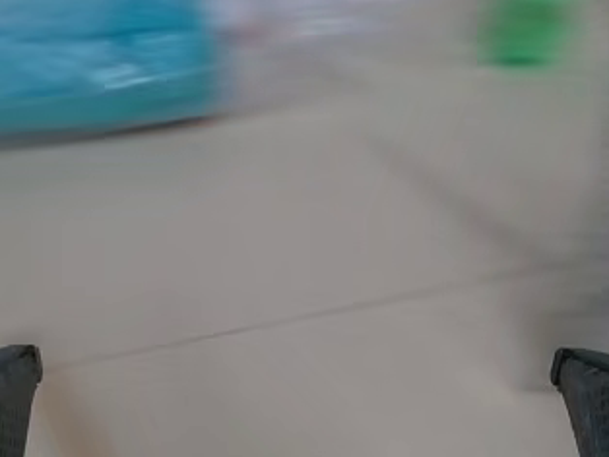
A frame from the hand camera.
i need the depth for the spot at x=173, y=86
Tell me briefly. -> 48.6 cm.
Compute the depth of the spot at x=88, y=82 in camera coordinates. Tell me briefly. -> It's about 47.5 cm away.
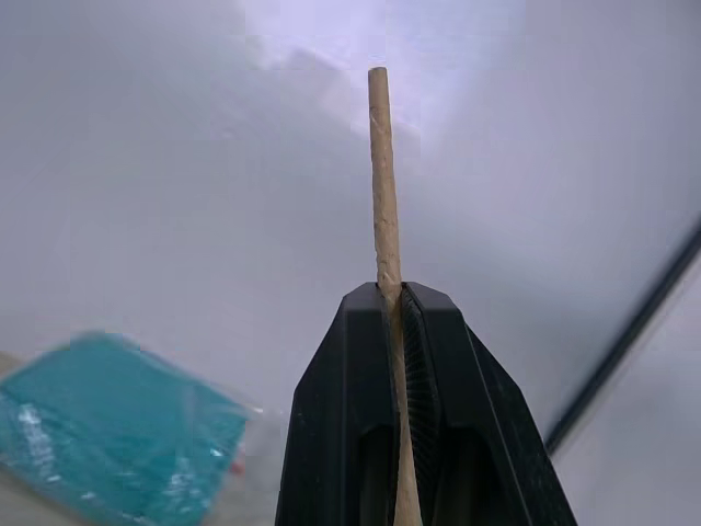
i need the depth for the spot at x=376, y=302
Tell me briefly. -> 8.3 cm.
Compute the depth of the spot at x=583, y=418 in camera coordinates. Tell me briefly. -> It's about 80.4 cm away.
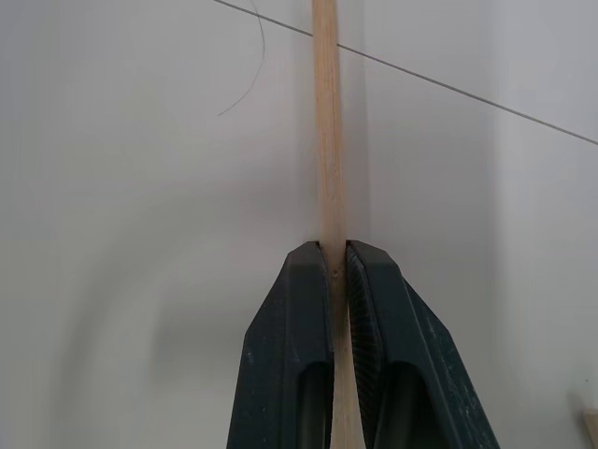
i need the depth for the spot at x=223, y=169
Tell me briefly. -> 10.5 cm.
Compute the depth of the spot at x=222, y=287 in camera coordinates. Tell me briefly. -> It's about 9.9 cm away.
